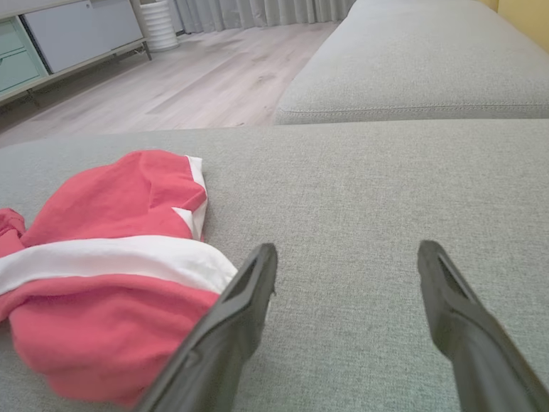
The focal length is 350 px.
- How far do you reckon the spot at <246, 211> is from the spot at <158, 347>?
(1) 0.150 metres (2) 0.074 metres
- 1
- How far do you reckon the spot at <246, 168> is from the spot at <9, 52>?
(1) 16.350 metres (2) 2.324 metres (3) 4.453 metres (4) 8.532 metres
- 2
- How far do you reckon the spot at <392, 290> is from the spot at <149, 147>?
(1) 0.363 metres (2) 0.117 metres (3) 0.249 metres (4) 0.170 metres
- 1
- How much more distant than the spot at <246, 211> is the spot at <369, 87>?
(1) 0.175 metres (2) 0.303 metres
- 2
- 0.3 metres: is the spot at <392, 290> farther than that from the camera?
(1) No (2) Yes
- 1
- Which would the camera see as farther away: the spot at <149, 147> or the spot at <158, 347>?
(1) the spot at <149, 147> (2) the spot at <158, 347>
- 1
